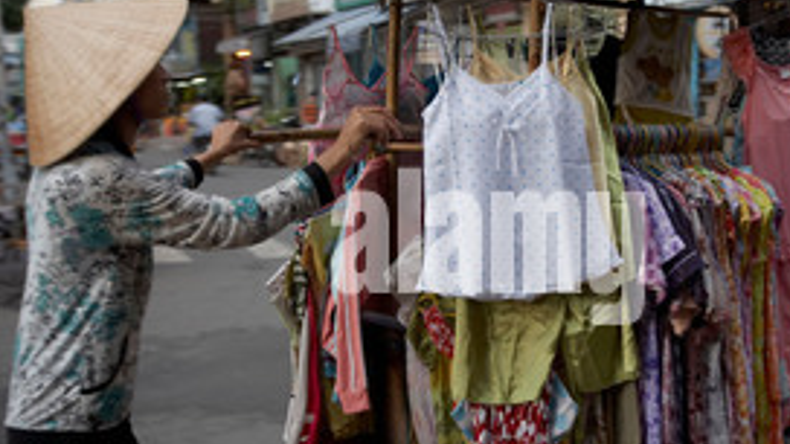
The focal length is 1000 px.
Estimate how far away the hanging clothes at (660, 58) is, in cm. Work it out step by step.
Opposite edges: (655, 9), (655, 123)
Real span: about 37.4 cm
Apparent span = 123 - 9 = 114 px
Depth = focal length * real span / apparent span = 1000 * 37.4 / 114 = 328.1 cm
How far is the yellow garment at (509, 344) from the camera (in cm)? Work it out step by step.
Opposite edges: (453, 347), (558, 347)
Real span: about 26.6 cm
Apparent span = 558 - 453 = 105 px
Depth = focal length * real span / apparent span = 1000 * 26.6 / 105 = 253.3 cm
